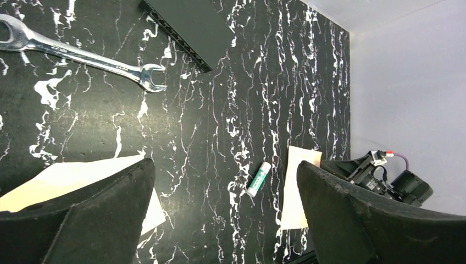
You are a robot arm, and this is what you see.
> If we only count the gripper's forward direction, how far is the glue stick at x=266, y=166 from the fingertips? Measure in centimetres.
20 cm
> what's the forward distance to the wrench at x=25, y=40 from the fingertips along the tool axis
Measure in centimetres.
19 cm
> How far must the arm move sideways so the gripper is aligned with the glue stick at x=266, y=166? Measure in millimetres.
Right by 86 mm
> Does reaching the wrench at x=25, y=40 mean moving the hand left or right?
Left
